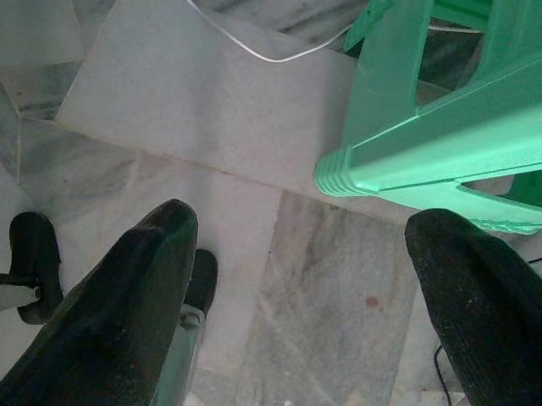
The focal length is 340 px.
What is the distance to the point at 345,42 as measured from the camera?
666mm

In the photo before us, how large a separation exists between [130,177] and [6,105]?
0.830 ft

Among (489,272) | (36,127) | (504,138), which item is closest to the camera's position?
(489,272)

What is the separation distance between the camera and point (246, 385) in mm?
657

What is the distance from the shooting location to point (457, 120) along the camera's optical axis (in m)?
0.306

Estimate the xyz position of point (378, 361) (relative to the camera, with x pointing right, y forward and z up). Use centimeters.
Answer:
(21.4, 68.2, -32.4)

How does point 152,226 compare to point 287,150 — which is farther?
point 287,150

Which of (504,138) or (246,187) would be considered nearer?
(504,138)

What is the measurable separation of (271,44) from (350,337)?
59.7 centimetres

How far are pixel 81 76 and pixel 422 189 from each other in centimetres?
61.9

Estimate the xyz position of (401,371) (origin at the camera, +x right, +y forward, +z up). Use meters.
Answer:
(0.261, 0.688, -0.347)

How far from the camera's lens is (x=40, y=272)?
1.984 feet

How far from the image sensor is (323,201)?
67.6 cm

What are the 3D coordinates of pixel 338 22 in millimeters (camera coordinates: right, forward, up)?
(132, 680, 352)

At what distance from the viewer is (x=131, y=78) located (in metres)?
0.643

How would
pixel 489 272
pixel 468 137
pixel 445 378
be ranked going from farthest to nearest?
pixel 445 378
pixel 468 137
pixel 489 272

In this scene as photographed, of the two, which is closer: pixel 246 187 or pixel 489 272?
pixel 489 272

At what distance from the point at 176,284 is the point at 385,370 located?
2.383 feet

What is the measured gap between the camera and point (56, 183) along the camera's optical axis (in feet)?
2.067

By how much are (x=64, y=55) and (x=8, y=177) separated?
0.806 feet

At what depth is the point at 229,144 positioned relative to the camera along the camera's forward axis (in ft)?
2.167

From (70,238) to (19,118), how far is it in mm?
236

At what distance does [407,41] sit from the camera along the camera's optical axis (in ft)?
1.428
